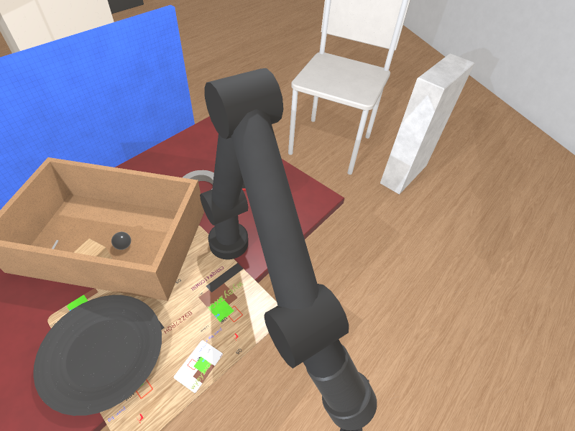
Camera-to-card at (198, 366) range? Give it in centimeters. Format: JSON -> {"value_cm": 69.9}
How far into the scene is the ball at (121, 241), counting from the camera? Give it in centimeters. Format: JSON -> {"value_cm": 83.0}
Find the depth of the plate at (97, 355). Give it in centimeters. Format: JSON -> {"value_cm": 69.9}
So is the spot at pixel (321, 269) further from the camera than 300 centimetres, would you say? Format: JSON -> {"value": false}
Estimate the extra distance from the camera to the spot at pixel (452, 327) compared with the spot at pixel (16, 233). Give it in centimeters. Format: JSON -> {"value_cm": 70.9}
